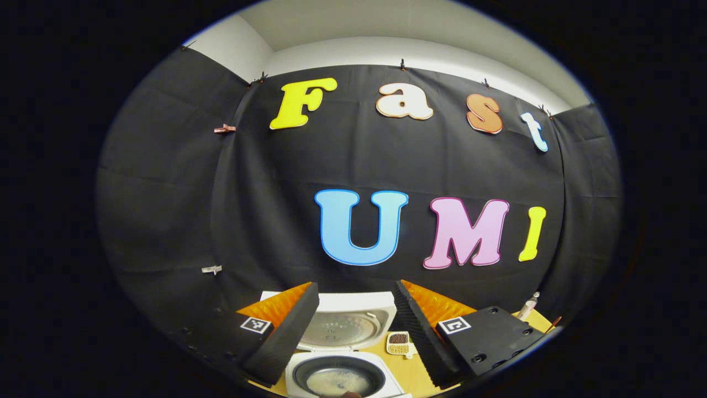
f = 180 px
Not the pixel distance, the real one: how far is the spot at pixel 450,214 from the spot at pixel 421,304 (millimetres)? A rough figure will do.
572 mm.
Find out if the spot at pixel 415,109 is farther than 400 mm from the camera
Yes.
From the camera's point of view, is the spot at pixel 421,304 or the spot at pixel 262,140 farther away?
The spot at pixel 262,140.
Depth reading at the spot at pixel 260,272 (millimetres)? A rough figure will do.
641 mm.
